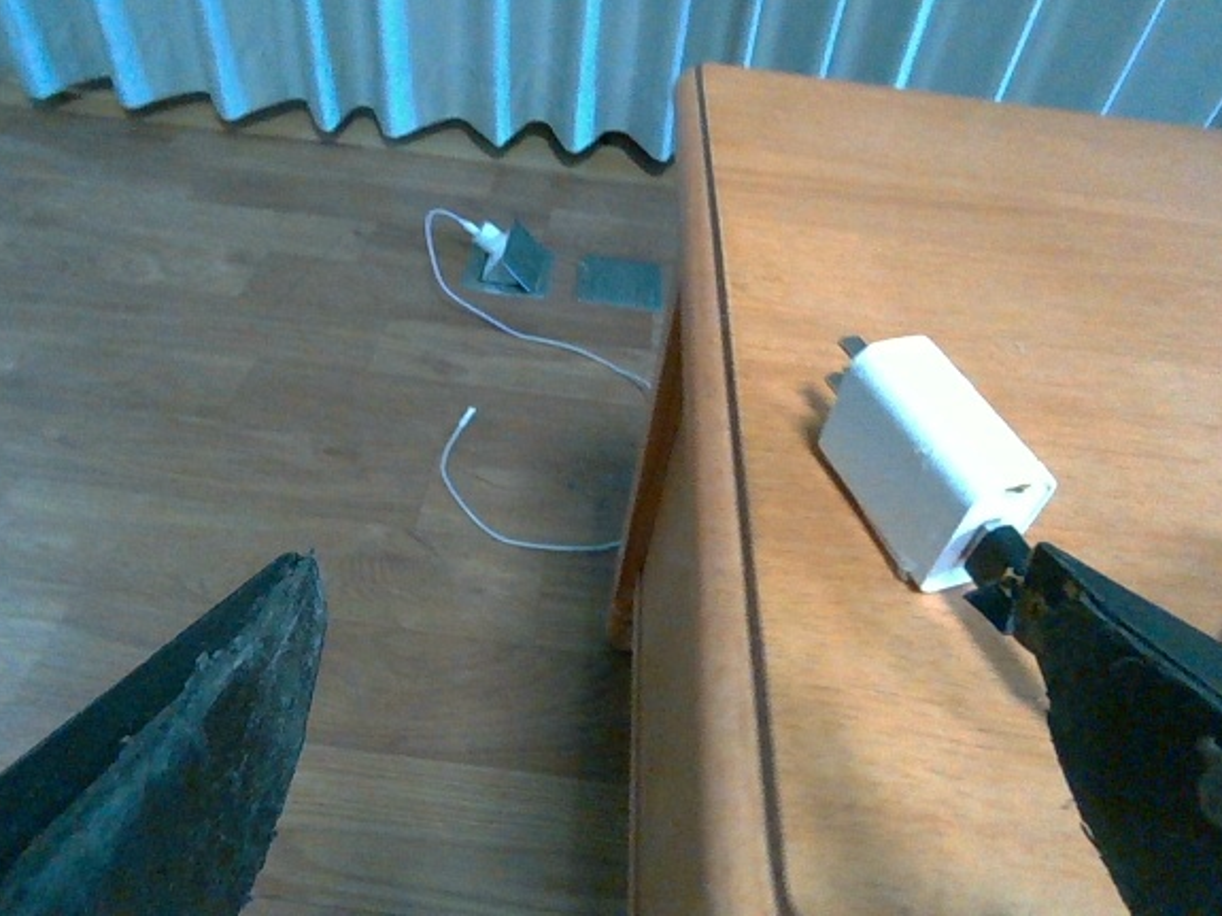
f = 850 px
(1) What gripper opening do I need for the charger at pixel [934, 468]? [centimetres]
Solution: Around 4.8 centimetres.
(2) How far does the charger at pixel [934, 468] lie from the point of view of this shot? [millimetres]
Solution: Around 178 millimetres.
